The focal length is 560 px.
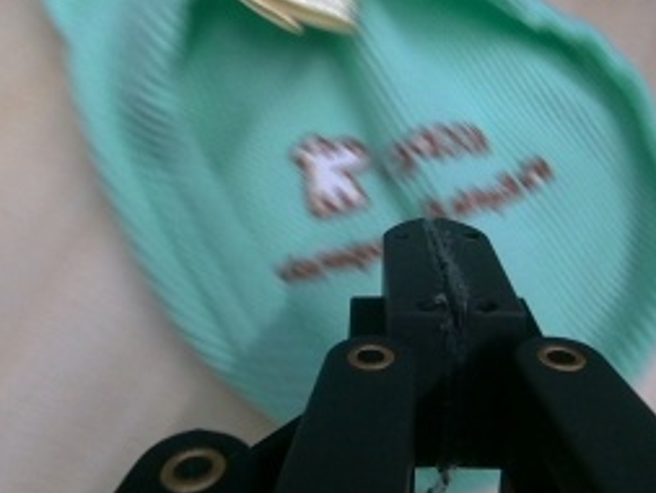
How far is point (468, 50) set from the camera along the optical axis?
17.4 centimetres

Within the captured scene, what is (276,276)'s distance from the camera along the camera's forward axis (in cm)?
14.5

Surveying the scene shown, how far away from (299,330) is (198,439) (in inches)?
3.04

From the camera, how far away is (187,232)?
14.2cm

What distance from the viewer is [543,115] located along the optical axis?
6.66 inches

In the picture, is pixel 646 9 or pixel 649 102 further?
pixel 646 9

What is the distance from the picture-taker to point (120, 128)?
0.143m

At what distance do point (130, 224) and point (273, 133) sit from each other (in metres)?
0.045

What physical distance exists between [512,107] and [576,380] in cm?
12.3

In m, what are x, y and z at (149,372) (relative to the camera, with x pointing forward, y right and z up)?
(0.135, -0.041, -0.029)

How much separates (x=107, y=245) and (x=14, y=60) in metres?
0.063

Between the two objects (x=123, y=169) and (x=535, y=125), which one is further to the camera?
(x=535, y=125)

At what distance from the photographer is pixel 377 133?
16.0cm

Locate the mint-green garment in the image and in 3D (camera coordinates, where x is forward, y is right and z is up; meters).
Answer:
[416,138], at (0.158, 0.025, 0.031)

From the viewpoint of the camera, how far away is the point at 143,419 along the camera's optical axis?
0.132 meters

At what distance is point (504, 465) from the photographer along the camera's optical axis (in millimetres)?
78

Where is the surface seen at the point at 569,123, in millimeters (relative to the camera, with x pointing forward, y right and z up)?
(169, 76, 39)

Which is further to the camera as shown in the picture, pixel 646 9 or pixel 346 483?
pixel 646 9
